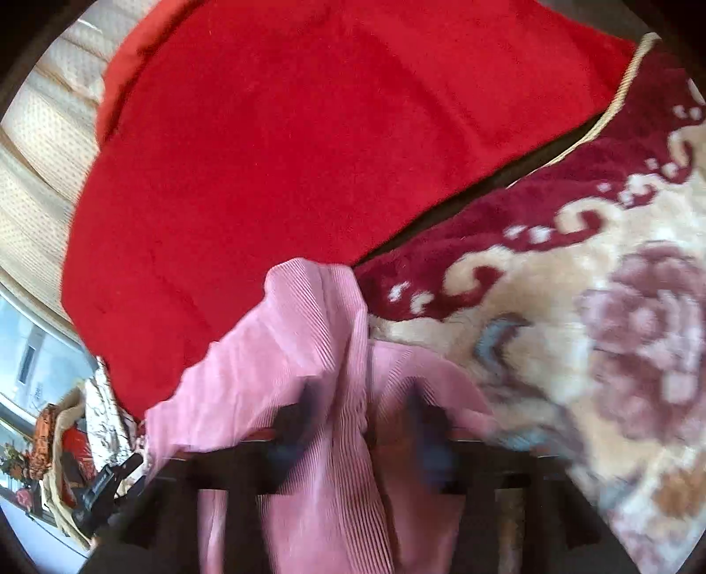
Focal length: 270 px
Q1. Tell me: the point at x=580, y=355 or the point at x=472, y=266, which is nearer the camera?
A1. the point at x=580, y=355

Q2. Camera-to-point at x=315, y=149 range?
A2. 24.5 cm

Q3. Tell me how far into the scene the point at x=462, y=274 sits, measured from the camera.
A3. 18.6 cm

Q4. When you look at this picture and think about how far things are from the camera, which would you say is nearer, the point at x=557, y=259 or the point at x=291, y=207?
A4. the point at x=557, y=259

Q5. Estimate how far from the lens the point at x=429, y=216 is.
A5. 24.3 cm

